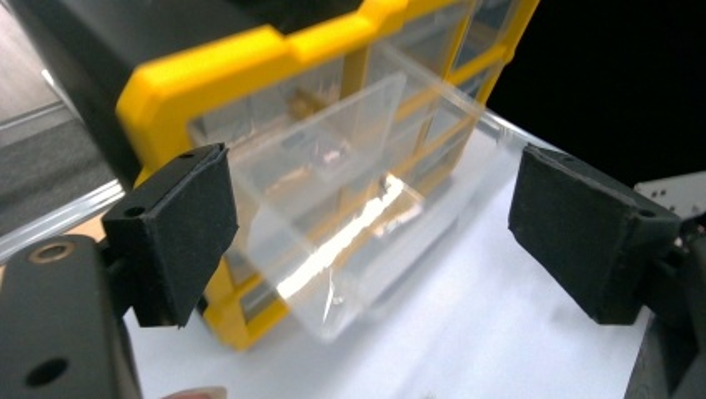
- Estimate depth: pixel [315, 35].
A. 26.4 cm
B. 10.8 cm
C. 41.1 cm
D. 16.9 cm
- D. 16.9 cm
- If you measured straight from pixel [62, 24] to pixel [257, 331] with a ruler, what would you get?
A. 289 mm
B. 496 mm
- A. 289 mm
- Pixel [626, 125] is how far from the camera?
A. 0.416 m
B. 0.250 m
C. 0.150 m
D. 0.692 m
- D. 0.692 m
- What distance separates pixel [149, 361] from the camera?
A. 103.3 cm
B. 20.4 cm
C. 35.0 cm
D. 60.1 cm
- C. 35.0 cm
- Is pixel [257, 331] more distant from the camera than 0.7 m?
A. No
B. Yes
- A. No
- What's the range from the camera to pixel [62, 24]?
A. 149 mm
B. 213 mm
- A. 149 mm
